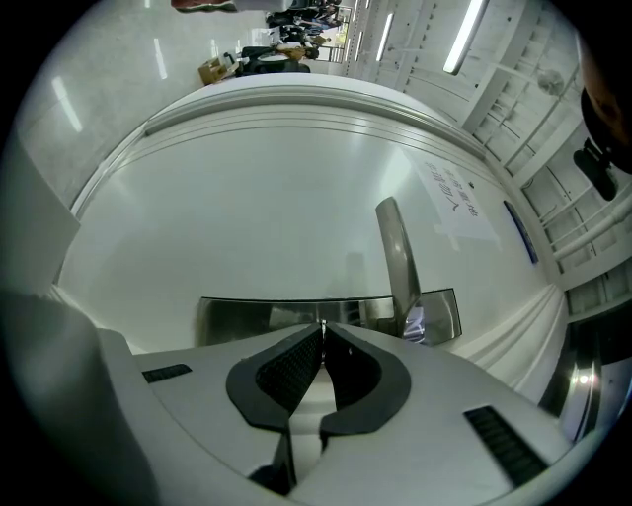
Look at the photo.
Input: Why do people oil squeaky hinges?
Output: Oil reduces the friction between the moving parts, which stops the squeak.
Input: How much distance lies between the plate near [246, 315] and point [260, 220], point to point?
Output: Best guess: 12.2 cm.
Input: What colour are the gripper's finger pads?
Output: Black
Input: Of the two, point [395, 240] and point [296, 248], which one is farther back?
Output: I think point [296, 248].
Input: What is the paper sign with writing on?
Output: The large pale panel
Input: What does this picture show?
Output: A fisheye view from a gripper facing a pale door-like panel with a shiny metal handle, inside a large building with strip lights.
